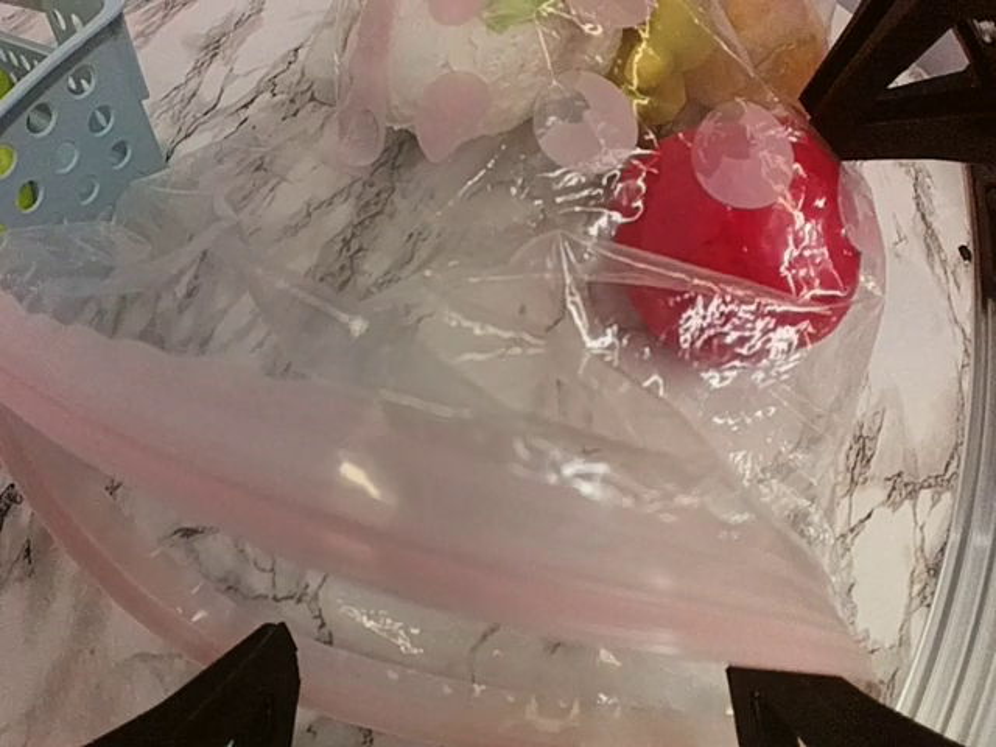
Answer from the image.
Is the red apple at pixel x=741, y=198 on the left or right of the gripper as seen in the photo?
right
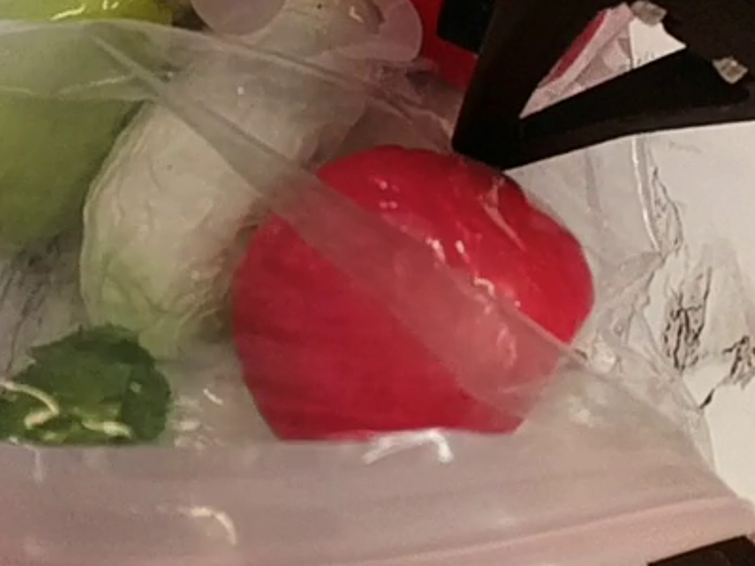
Is the red fruit at pixel x=333, y=368 on the left or right of the gripper as seen in the photo?
left
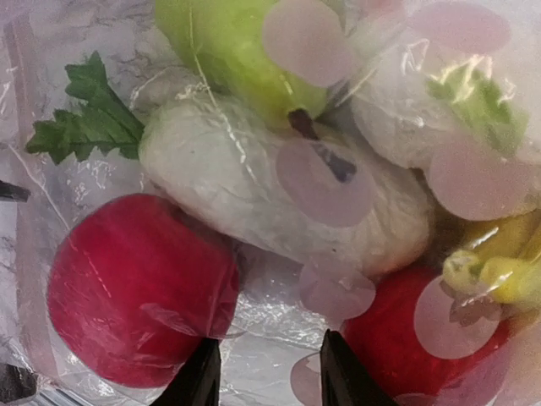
Is the red fruit at pixel x=141, y=287 on the left or right of the gripper as seen in the photo?
left
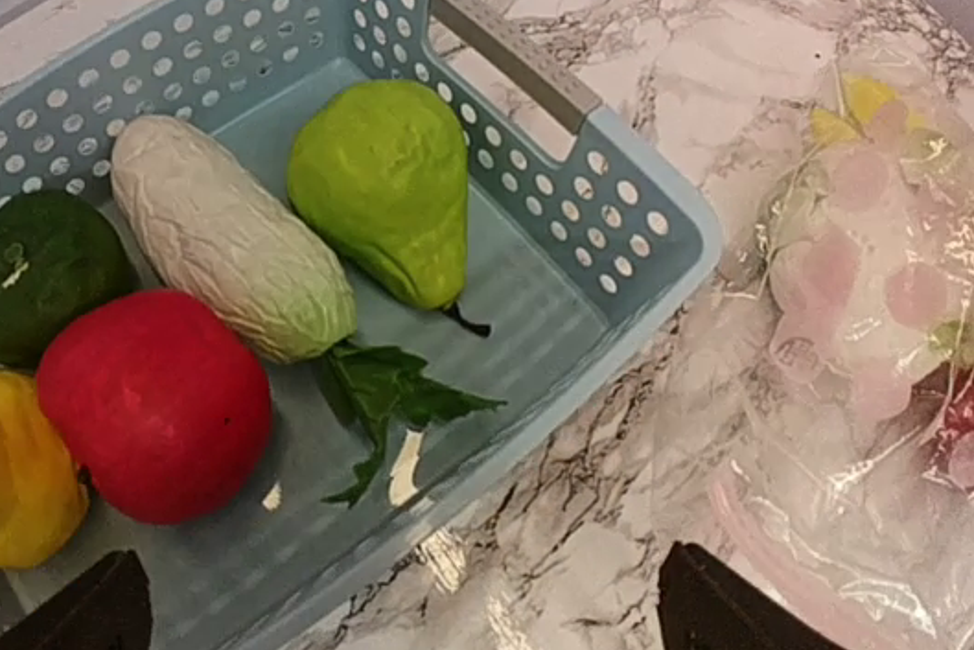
Is the white ridged vegetable at pixel x=216, y=236 on the left or right of the gripper as seen in the photo?
left
